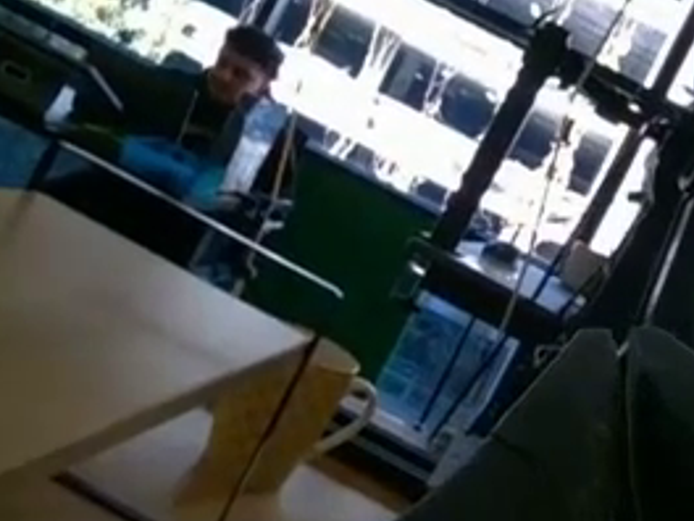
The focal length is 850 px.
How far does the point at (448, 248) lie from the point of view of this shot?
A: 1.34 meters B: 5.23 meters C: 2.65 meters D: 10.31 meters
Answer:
A: 1.34 meters
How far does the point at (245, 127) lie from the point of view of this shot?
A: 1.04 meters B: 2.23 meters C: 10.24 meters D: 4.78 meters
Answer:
B: 2.23 meters
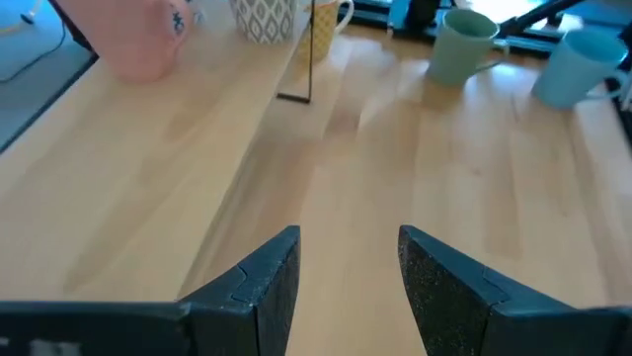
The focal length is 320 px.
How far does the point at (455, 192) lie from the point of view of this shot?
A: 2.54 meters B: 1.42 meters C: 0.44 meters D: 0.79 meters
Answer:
C: 0.44 meters
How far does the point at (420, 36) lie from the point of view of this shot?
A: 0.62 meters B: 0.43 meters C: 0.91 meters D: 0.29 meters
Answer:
A: 0.62 meters
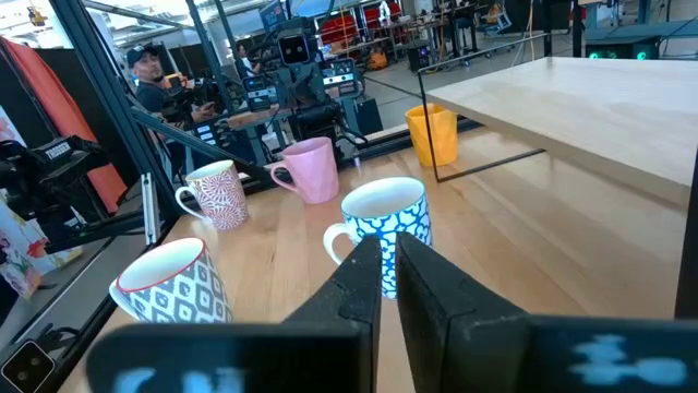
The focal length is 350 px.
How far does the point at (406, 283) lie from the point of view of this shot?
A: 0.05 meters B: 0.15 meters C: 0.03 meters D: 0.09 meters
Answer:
D: 0.09 meters
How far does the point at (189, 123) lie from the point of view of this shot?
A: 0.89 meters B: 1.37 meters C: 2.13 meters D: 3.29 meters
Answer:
C: 2.13 meters
